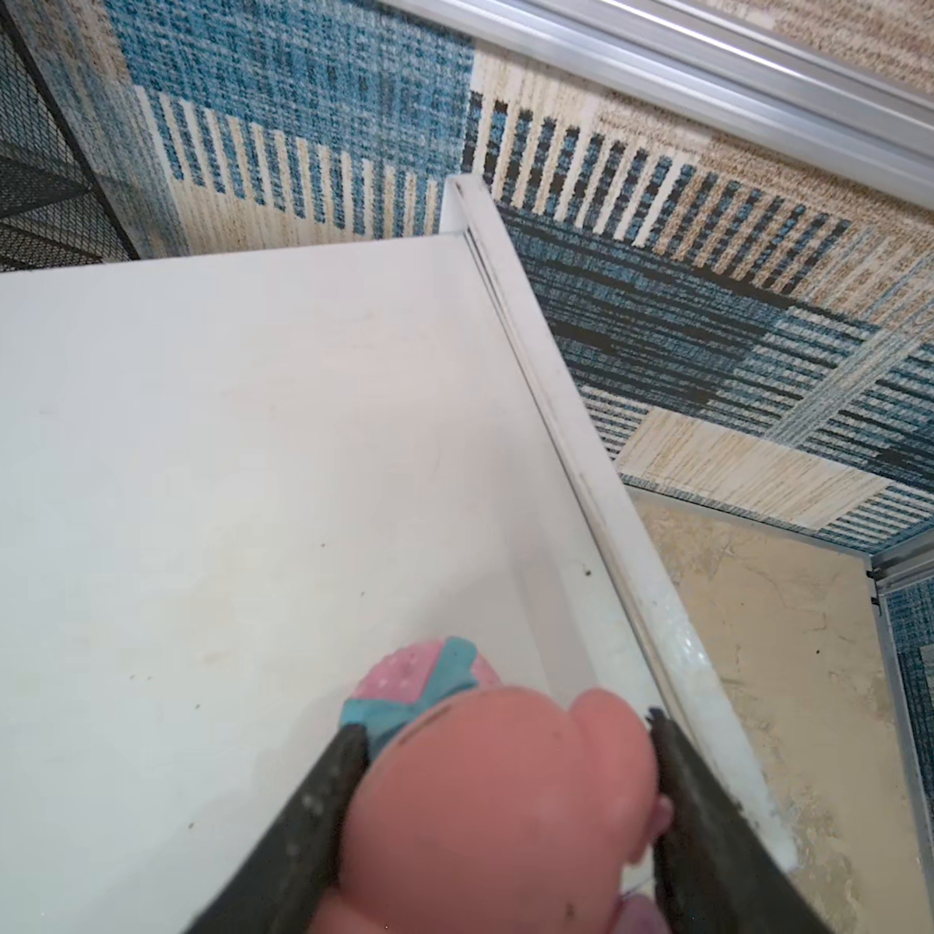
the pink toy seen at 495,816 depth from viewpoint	6.7 cm
